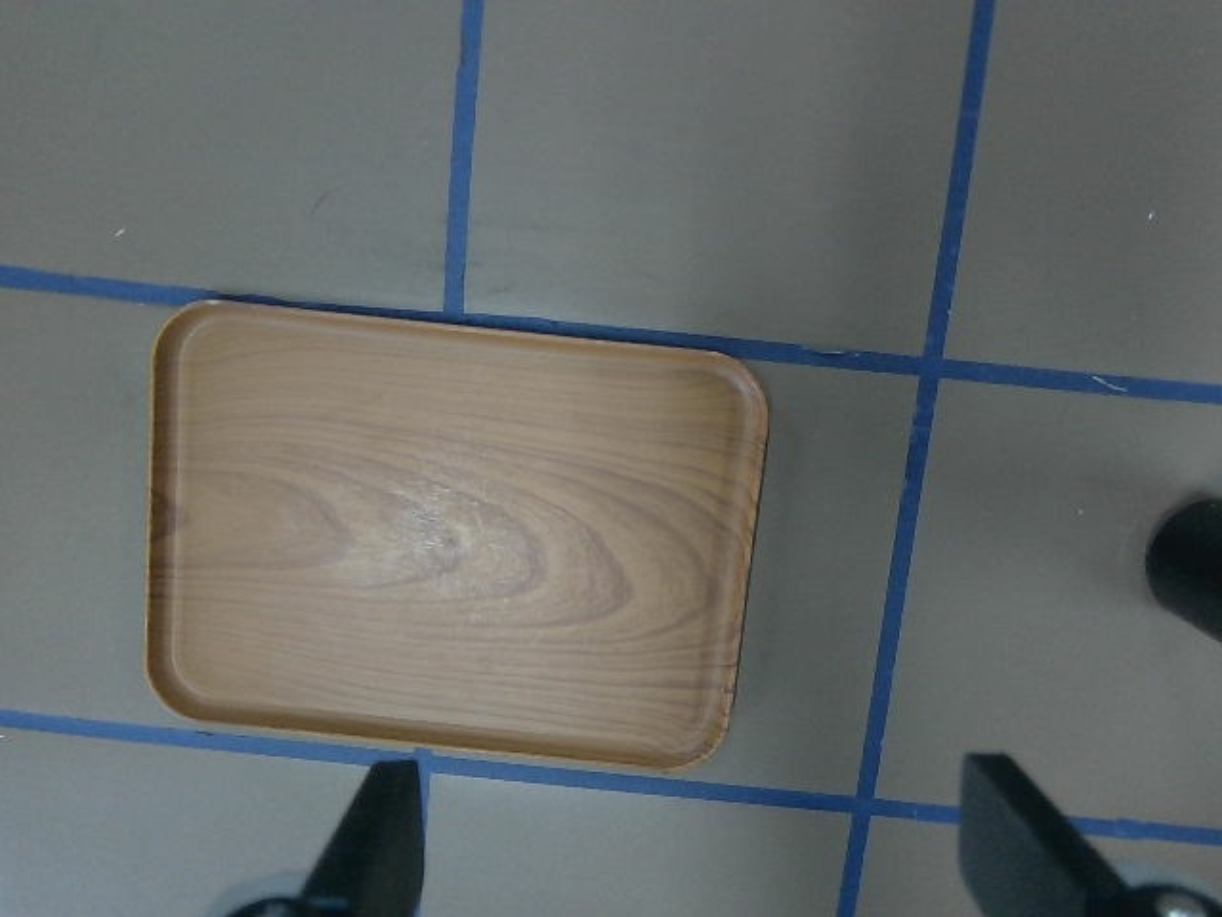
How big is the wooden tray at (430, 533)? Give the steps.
Physical size ≈ 31.2 cm
Edge pixels: (152, 504), (746, 567)
Size in the image = √((746 − 152)² + (567 − 504)²) = 597 px
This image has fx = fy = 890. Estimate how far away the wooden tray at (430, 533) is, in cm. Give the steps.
Distance from the camera = focal length × physical size ÷ size in the image = 890 × 31.2 ÷ 597 = 46.5 cm
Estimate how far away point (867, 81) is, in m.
0.429
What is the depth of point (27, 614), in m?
0.476
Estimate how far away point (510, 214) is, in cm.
44.1
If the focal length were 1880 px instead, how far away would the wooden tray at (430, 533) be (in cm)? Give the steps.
Distance from the camera = focal length × physical size ÷ size in the image = 1880 × 31.2 ÷ 597 = 98.3 cm
